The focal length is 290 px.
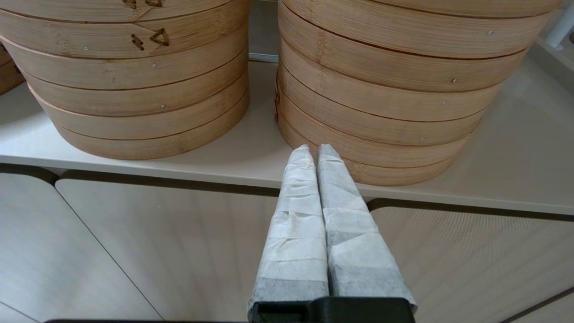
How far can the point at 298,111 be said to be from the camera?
0.32m

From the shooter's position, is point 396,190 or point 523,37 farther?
point 396,190

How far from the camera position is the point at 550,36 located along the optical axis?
0.58m

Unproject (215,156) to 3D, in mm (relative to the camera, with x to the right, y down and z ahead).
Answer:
(-89, -8, 355)

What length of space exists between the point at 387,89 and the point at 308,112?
8.8 centimetres

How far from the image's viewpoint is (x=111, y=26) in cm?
23.8

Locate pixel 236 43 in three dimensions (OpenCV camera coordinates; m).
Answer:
(-0.059, -0.134, 0.325)

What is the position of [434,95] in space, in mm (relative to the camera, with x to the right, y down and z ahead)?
(120, -55, 238)

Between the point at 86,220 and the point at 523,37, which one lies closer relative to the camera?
the point at 523,37

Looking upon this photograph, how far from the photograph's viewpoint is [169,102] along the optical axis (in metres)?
0.31

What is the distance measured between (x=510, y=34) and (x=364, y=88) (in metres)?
0.11

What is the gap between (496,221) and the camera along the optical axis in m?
0.34

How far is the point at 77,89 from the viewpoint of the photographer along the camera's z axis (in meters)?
0.28

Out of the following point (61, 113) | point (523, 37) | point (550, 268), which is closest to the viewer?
point (523, 37)

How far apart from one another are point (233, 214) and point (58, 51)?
245 mm

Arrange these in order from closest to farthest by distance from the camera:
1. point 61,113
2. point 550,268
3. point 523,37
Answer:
point 523,37, point 61,113, point 550,268

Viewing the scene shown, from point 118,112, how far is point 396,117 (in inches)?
10.78

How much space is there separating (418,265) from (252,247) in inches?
10.04

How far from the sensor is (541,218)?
33.8cm

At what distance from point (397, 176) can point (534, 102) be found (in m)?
0.32

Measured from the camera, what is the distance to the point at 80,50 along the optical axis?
0.25 meters

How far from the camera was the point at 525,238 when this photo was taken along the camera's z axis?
37.1 centimetres

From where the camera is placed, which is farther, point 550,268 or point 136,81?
point 550,268
